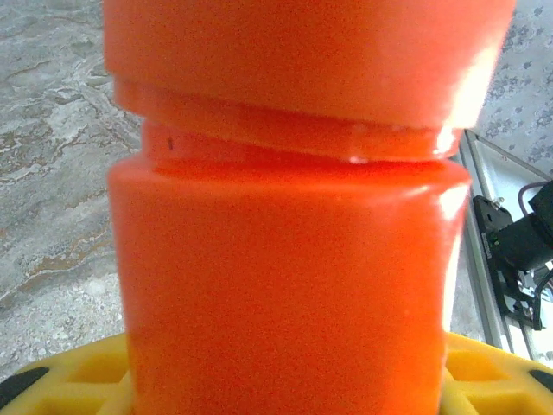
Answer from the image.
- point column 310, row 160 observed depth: 4.9 centimeters
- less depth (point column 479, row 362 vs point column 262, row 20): point column 262, row 20
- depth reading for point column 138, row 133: 32.8 centimeters
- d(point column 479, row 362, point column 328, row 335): 4.1 centimeters
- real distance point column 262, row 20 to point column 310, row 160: 1.9 centimeters
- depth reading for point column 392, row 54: 4.6 centimeters
